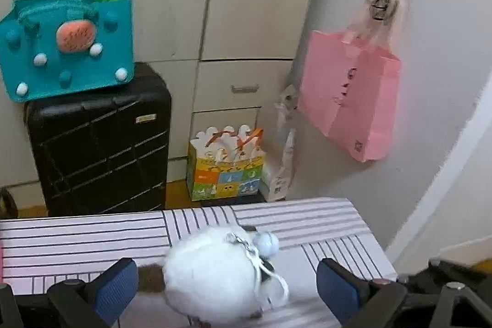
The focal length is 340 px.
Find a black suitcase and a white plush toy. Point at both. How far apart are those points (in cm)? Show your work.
Black suitcase: pixel (101, 143), depth ≈ 76.3 cm
White plush toy: pixel (213, 272), depth ≈ 22.5 cm
Offset across the image ≈ 31.8 cm
Depth offset = 76.3 − 22.5 = 53.8 cm
Total distance = √(offset across the image² + depth offset²) = √(31.8² + 53.8²) = 62.5 cm
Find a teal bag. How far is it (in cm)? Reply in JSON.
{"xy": [71, 42], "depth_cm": 58.3}
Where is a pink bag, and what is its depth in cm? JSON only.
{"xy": [348, 91], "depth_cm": 79.4}
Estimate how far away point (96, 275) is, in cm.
26.7
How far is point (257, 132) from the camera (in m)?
1.141
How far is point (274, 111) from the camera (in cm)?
112.7
